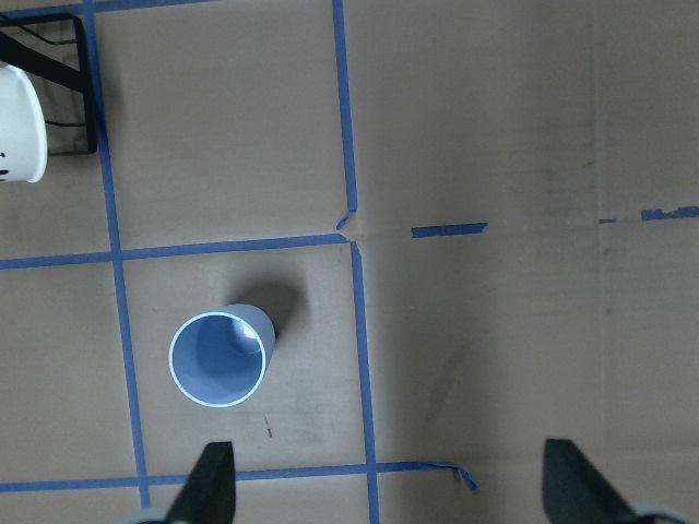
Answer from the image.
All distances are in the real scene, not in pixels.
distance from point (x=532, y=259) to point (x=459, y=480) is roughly 0.238 m
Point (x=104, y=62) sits 0.485 m from the camera.
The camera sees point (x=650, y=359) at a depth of 0.500 m.
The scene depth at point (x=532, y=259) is 0.494 m.
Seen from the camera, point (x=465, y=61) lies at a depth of 0.477 m.
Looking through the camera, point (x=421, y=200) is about 0.491 m away.
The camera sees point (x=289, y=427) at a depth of 0.519 m.
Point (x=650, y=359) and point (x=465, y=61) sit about 0.344 m from each other.
